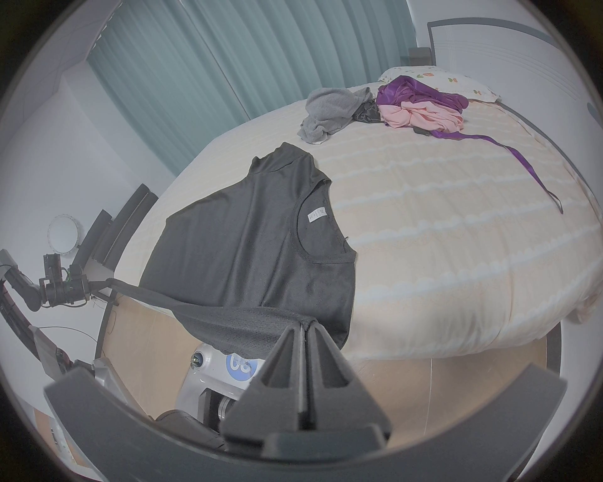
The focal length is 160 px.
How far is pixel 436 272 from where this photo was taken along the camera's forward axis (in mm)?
153

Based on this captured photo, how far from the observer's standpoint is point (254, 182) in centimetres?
39.2

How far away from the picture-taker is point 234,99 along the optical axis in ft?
3.943

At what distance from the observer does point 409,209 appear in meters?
0.212

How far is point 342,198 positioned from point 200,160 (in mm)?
1084

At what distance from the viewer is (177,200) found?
62.3 cm

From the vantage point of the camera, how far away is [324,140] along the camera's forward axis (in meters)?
0.416

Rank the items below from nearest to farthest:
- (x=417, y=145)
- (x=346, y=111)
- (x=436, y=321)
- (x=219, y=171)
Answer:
(x=436, y=321) → (x=417, y=145) → (x=346, y=111) → (x=219, y=171)

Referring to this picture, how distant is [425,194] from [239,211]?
362 millimetres

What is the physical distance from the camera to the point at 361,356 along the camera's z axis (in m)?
0.158

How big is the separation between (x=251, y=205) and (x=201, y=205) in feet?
0.825

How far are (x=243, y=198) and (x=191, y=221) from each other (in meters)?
0.199

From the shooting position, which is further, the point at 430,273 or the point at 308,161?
the point at 308,161

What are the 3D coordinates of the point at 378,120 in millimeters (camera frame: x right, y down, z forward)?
(236, -369, 398)

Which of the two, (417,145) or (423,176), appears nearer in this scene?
(423,176)

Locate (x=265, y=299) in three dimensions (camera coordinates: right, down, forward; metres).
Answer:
(-0.047, 0.077, 0.207)

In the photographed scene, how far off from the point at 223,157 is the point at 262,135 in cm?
22.1

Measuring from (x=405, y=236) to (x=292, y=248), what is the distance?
159 millimetres

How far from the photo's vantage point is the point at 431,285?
5.87 inches

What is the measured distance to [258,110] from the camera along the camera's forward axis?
1.302m

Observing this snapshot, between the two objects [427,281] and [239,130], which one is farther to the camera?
[239,130]

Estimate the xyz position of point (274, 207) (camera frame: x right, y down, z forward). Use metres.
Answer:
(-0.053, -0.066, 0.314)

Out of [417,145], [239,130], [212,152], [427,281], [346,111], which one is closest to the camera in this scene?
[427,281]
